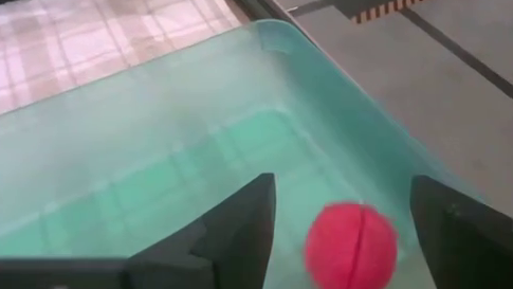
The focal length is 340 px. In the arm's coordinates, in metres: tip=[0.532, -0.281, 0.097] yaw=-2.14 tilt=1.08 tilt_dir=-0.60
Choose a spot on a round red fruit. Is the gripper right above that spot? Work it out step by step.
Round red fruit: at (352, 252)
Spot straight below the gripper: (322, 269)
Error right in the picture ≈ 0.013 m
Error up in the picture ≈ 0.004 m
Picture right, in the arm's axes = (cos(yaw), sin(yaw)) = (cos(-2.14), sin(-2.14)) = (-0.539, -0.842)
Picture up, in the arm's axes = (-sin(yaw), cos(yaw)) = (0.842, -0.539)
Move = error right * picture right + error up * picture up = 0.013 * (-0.539, -0.842) + 0.004 * (0.842, -0.539) = (-0.004, -0.013) m
Target = tip + move = (0.532, -0.281) + (-0.004, -0.013) = (0.528, -0.294) m
Distance to move = sqrt((-0.004)^2 + (-0.013)^2) = 0.014 m
Lined up (within 0.02 m)? 0.014 < 0.02, so yes
